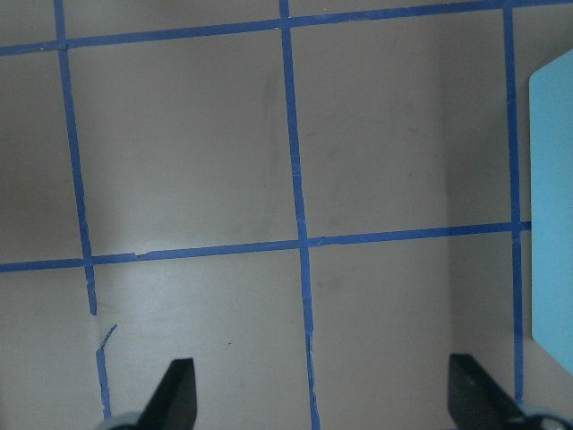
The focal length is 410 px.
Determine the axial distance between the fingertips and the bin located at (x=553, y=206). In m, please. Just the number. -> 0.259
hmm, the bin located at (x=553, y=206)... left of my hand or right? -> right
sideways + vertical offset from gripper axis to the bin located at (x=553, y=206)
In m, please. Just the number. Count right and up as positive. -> 0.254, 0.043
